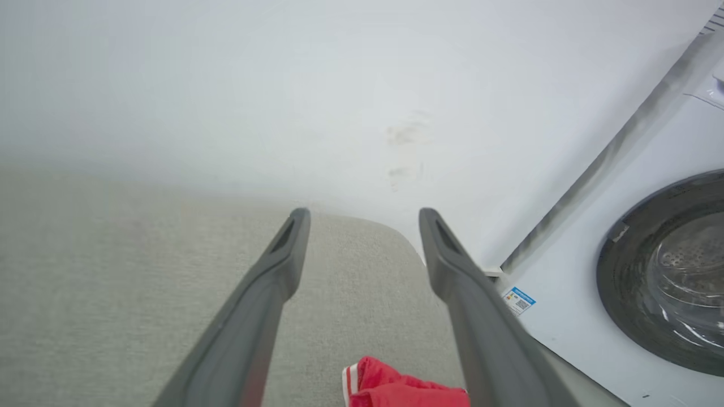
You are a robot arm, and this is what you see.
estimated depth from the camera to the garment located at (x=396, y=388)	227 millimeters.
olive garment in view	No.
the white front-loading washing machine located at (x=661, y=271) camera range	590 millimeters.
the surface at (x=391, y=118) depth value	554 millimeters.
